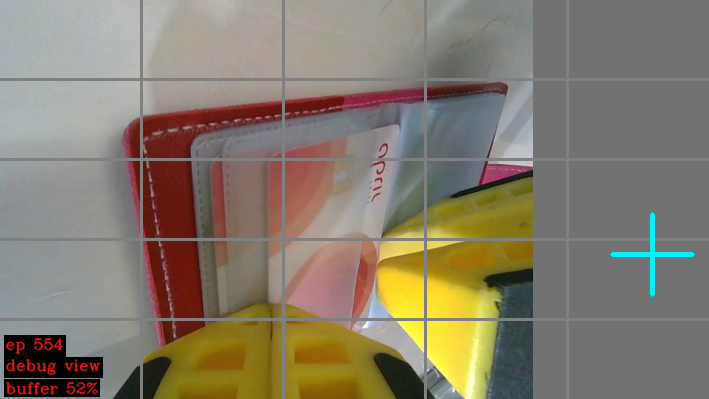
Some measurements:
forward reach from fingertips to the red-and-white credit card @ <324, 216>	0.015 metres
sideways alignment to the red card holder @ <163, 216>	0.023 metres to the left
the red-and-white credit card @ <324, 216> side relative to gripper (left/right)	right
